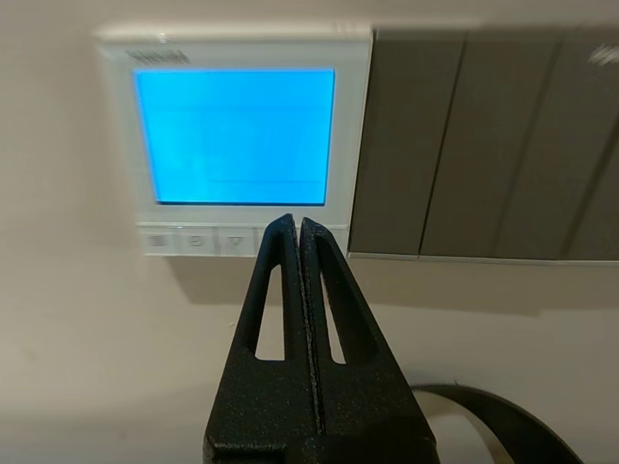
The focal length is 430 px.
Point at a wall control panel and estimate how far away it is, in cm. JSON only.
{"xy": [235, 50], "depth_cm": 13.5}
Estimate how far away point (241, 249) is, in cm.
18.1
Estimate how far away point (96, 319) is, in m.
0.237
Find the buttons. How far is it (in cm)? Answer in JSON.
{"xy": [199, 239], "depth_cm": 18.0}
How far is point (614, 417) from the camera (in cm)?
26.6
